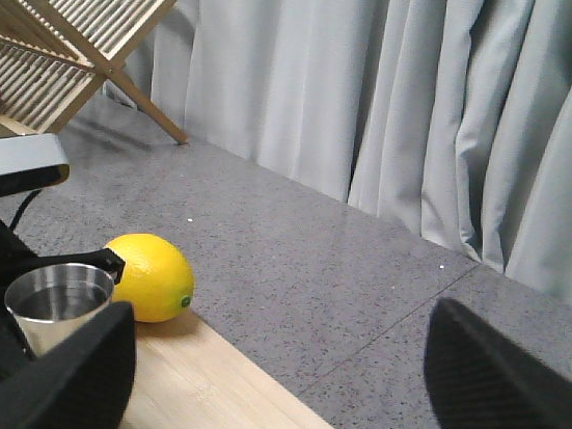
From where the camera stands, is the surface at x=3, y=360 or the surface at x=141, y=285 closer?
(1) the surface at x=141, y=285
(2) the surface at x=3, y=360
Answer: (2)
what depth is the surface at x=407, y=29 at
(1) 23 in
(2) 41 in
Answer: (1)
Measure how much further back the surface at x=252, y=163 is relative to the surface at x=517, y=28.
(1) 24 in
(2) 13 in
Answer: (2)
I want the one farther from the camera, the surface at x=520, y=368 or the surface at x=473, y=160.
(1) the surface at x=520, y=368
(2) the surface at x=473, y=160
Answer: (2)
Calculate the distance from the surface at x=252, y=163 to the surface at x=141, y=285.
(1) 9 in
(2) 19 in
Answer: (2)
